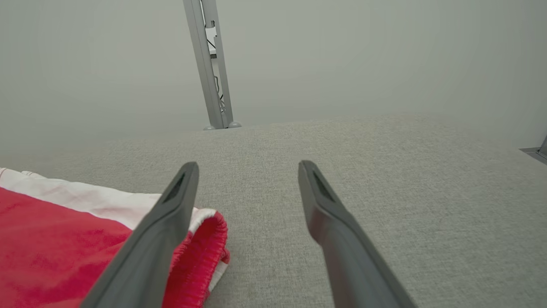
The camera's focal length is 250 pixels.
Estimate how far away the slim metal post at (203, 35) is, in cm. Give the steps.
Actual size ≈ 7.1 cm
Edge pixels: (191, 38), (220, 33)
Size in the image = √((220 − 191)² + (38 − 33)²) = 29 px
Distance from the camera = focal length × actual size / size in the image = 250 × 7.1 / 29 = 61.2 cm
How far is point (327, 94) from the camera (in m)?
0.663
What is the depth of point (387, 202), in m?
0.218
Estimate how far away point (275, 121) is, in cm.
70.4
